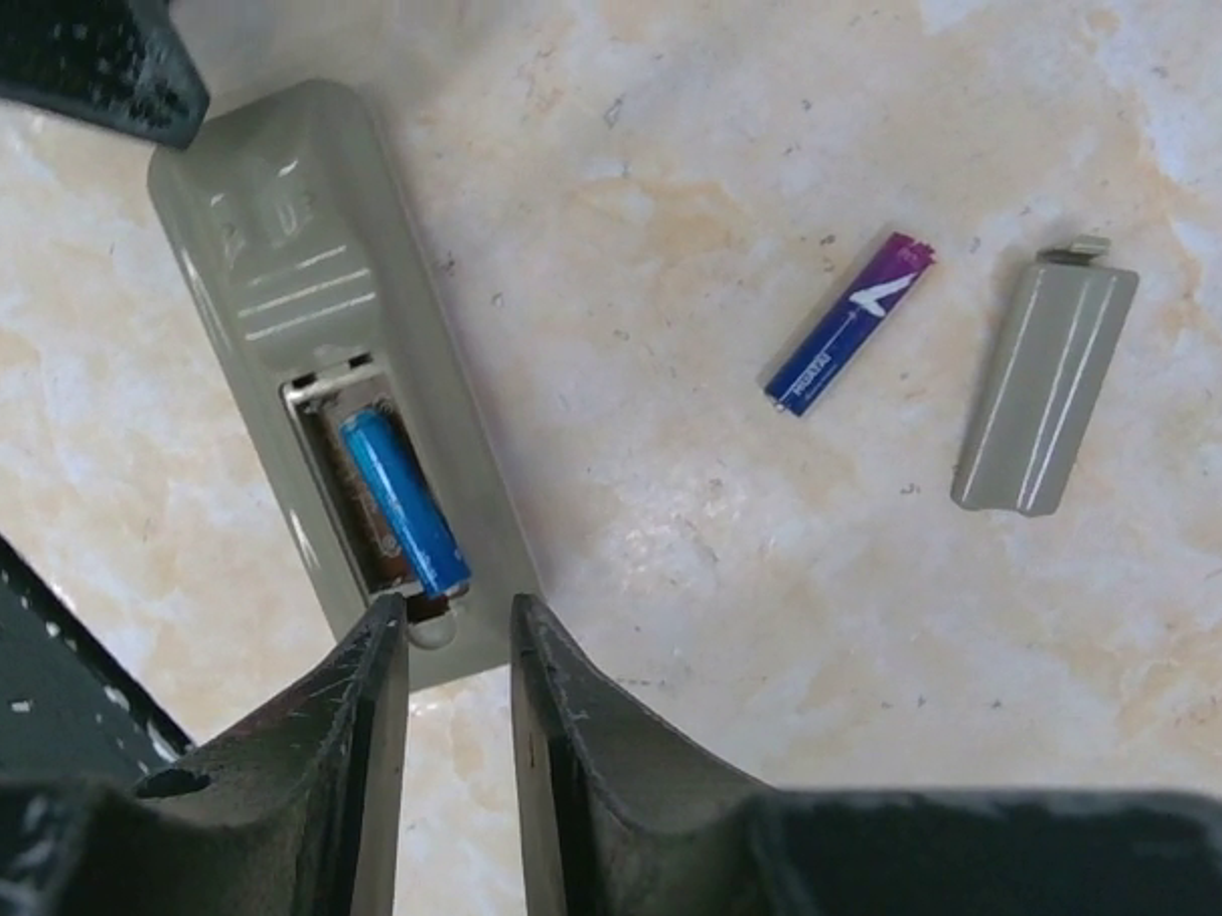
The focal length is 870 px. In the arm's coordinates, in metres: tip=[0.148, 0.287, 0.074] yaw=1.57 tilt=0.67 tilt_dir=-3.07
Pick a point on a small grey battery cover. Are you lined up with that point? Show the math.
Small grey battery cover: at (1072, 292)
Where the gripper would land if it went straight down: (473, 547)
Gap right in the image ≈ 0.125 m
Gap up in the image ≈ 0.056 m
Image right, in the arm's axes = (cos(yaw), sin(yaw)) = (cos(1.57), sin(1.57)) = (0.001, 1.000)
Image up, in the arm's axes = (-sin(yaw), cos(yaw)) = (-1.000, 0.001)
Move = gap right * image right + gap up * image up = 0.125 * (0.001, 1.000) + 0.056 * (-1.000, 0.001) = (-0.056, 0.125) m
Goal = tip + move = (0.148, 0.287) + (-0.056, 0.125) = (0.092, 0.412) m
Distance to move = sqrt((-0.056)^2 + 0.125^2) = 0.137 m
Lined up (within 0.02 m)? 0.137 >= 0.02, so no
